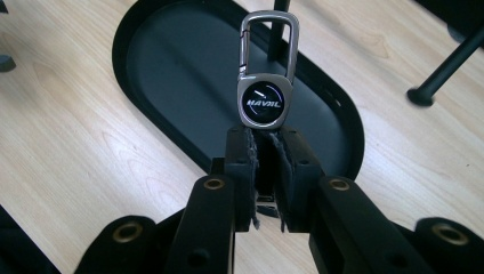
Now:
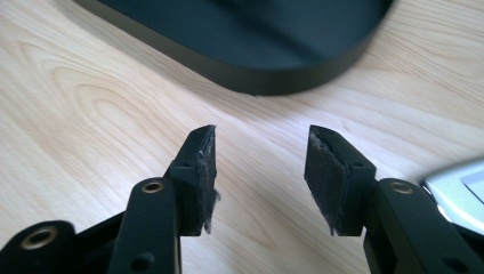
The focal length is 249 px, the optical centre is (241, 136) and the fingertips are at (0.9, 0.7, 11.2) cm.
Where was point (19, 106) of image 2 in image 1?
[108, 185]
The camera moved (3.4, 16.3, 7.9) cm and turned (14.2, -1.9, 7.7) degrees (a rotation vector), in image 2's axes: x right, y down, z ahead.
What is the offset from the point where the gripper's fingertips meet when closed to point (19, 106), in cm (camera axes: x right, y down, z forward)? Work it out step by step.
In image 1: (108, 185)
Lens distortion: small
Without the rotation = (108, 185) rotated by (-14.2, 1.9, -7.7) degrees = (119, 271)
Parallax in y = 271 - 106 = 165 px
Pixels from centre = 271 - 136 = 135 px
Depth = (focal length * move down - pixels from centre * move ahead) / parallax = (249 * 16.3 - 135 * 7.9) / 165 = (4058.7 - 1066.5) / 165 = 2992.2 / 165 = 18.1 cm
Right of the camera: about -16.3 cm
Down from the camera: about -2.2 cm
From the fingertips = (right, down, depth) - fingertips = (-16.3, -2.2, 18.1) - (0.9, 0.7, 11.2) = (-17.2, -2.9, 6.9) cm
Between the fingers? no
